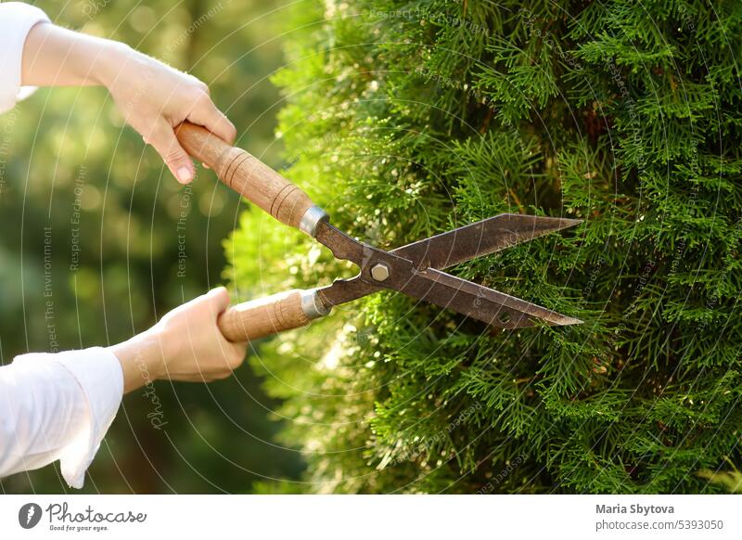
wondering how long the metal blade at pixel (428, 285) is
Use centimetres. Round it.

Roughly 29 centimetres

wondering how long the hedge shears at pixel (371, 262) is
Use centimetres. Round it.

Roughly 46 centimetres

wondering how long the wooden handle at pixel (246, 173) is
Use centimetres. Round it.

Roughly 16 centimetres

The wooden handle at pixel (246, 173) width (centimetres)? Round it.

Roughly 4 centimetres

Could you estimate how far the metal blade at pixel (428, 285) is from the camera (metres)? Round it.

Roughly 1.21 metres

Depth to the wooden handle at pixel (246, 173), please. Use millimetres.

Roughly 1192 millimetres

